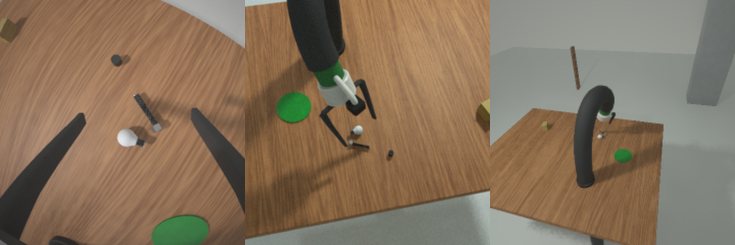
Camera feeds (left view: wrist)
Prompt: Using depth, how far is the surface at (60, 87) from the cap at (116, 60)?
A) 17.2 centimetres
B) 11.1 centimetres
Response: B

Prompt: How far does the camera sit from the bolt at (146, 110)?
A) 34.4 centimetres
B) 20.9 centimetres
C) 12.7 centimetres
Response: B

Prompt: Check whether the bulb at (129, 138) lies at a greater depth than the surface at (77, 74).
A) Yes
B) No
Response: B

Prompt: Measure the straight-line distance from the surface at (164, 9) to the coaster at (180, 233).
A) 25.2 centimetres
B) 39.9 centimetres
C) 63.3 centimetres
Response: B

